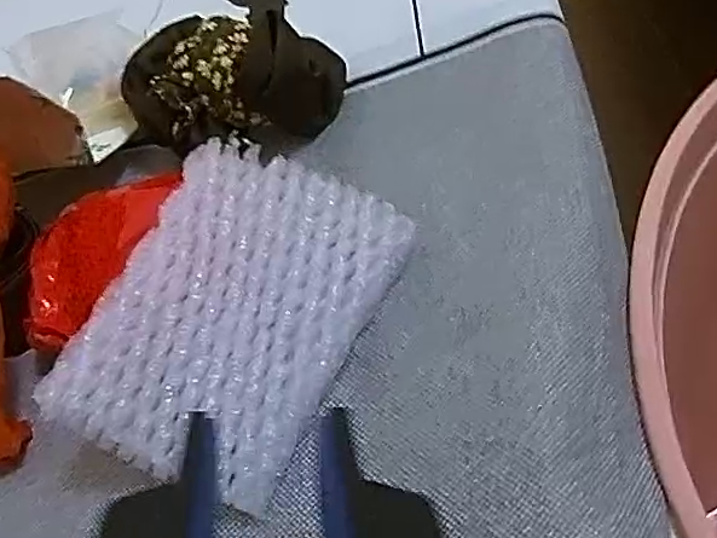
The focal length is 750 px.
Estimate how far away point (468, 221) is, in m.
0.200
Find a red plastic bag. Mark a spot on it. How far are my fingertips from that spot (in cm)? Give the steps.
Where the fingertips would meet: pixel (265, 463), depth ~ 12.9 cm
Red plastic bag: pixel (82, 252), depth ~ 22.3 cm
Ahead = object depth - fingertip depth = 22.3 - 12.9 = 9.4 cm
Right of the fingertips ~ -5.5 cm
Down from the fingertips ~ -3.8 cm
Distance = sqrt(ahead**2 + right**2 + down**2) = sqrt(9.4**2 + (-5.5)**2 + (-3.8)**2) = 11.5 cm
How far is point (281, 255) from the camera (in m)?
0.186
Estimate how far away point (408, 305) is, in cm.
19.1
